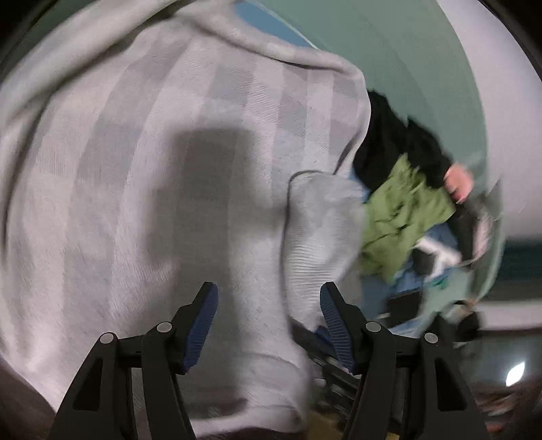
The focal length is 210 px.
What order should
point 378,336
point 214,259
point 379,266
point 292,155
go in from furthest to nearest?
1. point 379,266
2. point 292,155
3. point 214,259
4. point 378,336

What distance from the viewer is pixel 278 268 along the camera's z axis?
0.24 meters

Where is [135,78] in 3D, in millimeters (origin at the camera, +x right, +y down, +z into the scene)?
(-147, -166, 146)

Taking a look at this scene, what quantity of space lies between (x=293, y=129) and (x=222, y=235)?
18.4 centimetres

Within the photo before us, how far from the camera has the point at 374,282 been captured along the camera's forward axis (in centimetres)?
38.3

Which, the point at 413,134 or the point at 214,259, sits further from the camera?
the point at 413,134

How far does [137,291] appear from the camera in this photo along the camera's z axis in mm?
148

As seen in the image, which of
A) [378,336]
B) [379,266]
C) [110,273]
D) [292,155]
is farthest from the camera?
[379,266]

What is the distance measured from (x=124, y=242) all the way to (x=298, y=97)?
0.31 meters

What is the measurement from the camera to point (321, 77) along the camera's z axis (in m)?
0.31

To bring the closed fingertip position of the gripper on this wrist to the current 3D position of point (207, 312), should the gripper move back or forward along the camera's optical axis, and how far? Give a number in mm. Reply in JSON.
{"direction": "back", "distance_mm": 36}

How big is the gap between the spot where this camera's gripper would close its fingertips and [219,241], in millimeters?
88

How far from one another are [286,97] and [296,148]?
8.6 centimetres

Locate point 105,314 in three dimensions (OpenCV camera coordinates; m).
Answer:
(-0.141, 0.072, 0.127)

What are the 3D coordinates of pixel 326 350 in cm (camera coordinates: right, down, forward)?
(4.7, 10.2, 15.2)

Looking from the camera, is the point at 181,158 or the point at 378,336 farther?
the point at 181,158

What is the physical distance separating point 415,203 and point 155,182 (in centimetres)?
45.8

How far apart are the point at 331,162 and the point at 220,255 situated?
22.8 cm

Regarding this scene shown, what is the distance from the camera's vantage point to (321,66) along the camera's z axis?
30.0 cm

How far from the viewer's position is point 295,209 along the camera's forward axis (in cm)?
24.9

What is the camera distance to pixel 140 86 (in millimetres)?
151

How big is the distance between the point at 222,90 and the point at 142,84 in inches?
3.85

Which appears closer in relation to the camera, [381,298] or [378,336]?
[378,336]

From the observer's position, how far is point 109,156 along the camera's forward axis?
13.9 cm

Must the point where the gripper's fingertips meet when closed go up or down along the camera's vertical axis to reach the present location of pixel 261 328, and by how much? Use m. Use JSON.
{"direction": "down", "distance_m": 0.071}

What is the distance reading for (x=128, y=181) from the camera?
0.494ft

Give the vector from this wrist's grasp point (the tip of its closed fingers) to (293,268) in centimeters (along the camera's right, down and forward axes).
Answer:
(2.7, 0.9, 10.2)
